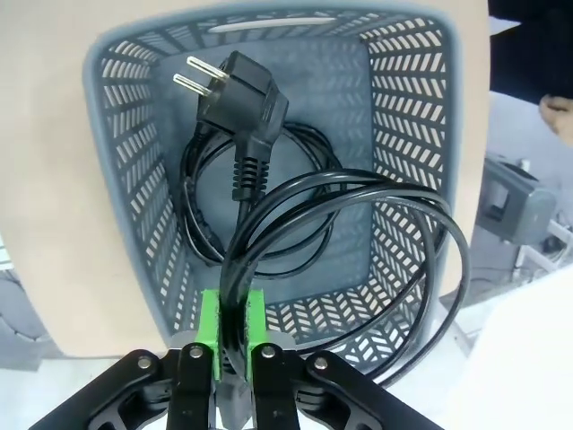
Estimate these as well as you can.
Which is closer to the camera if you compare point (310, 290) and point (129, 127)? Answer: point (129, 127)
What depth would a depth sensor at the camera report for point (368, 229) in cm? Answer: roughly 35.7cm
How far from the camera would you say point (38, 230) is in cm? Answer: roughly 28.3cm
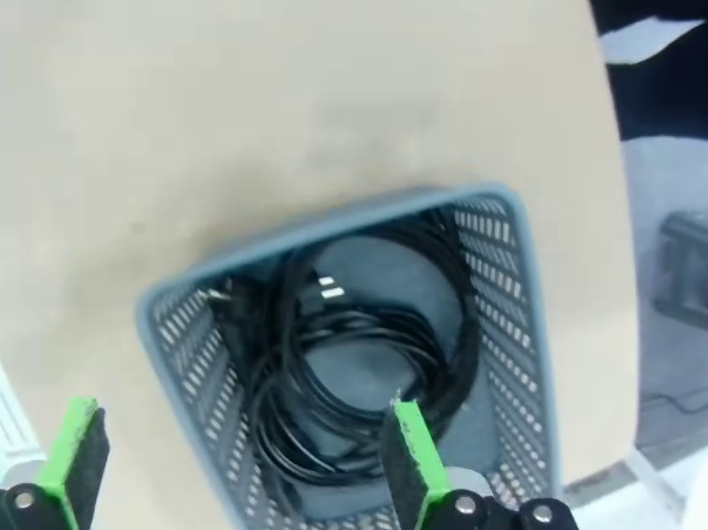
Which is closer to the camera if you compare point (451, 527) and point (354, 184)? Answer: point (451, 527)
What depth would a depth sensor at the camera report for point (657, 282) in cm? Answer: roughly 136.3cm
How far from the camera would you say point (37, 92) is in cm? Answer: roughly 33.0cm
